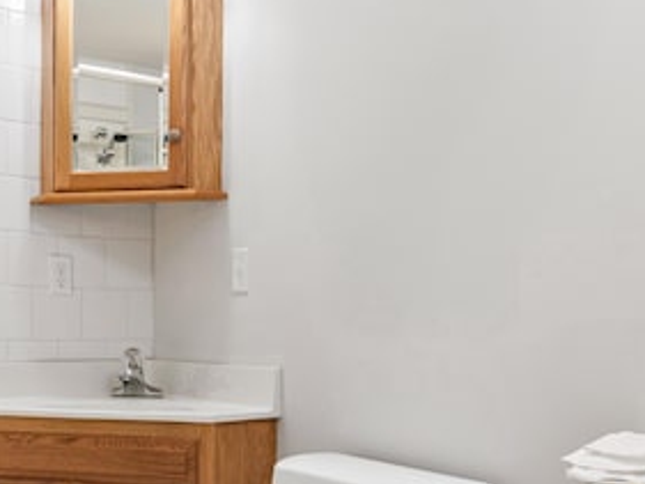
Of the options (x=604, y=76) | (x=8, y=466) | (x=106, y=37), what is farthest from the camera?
(x=106, y=37)

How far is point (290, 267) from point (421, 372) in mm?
503

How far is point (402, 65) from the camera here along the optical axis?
210 centimetres

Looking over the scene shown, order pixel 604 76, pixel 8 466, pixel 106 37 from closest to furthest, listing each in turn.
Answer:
pixel 604 76 < pixel 8 466 < pixel 106 37

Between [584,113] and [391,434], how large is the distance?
77cm

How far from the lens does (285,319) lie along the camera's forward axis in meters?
2.34

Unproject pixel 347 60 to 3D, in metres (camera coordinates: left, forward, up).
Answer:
(-0.05, 2.23, 0.42)

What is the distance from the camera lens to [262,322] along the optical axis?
7.88 feet

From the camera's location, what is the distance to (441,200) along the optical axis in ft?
6.51

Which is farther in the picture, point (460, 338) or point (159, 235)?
point (159, 235)

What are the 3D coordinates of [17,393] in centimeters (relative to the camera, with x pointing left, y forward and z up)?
(88, 251, -44)

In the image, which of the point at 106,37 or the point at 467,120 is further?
the point at 106,37

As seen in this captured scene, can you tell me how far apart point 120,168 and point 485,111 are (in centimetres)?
109

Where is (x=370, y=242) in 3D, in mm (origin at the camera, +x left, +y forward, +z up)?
(-104, 2132, -3)

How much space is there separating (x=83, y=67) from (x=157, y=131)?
0.29m

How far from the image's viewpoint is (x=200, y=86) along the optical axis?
253 cm

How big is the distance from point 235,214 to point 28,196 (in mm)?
629

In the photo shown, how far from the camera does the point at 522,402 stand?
5.88 feet

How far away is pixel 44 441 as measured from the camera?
2182 millimetres

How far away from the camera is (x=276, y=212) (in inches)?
93.9

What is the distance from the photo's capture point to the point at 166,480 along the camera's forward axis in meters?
2.14

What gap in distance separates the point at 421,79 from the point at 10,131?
123 centimetres

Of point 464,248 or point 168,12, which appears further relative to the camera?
point 168,12
